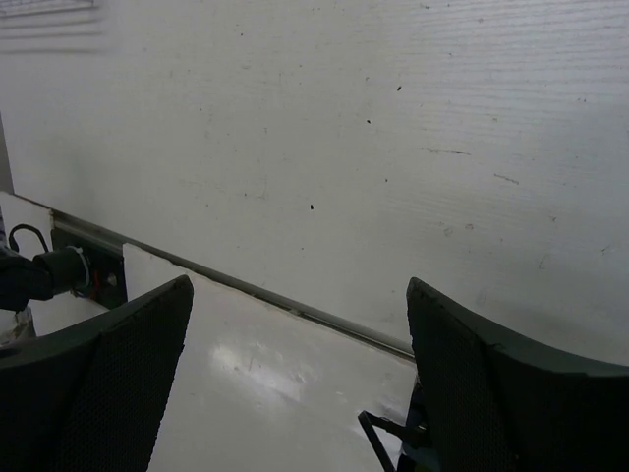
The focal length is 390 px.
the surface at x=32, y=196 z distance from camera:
651 mm.
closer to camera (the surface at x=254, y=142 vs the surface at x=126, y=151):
The surface at x=254, y=142.
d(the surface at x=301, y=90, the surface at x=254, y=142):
68 mm.
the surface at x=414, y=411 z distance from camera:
319 mm.
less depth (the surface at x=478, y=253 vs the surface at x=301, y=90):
The surface at x=478, y=253.
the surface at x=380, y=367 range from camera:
331 mm.
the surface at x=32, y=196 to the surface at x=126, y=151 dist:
309 mm.
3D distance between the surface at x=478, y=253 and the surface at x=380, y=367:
131 mm.
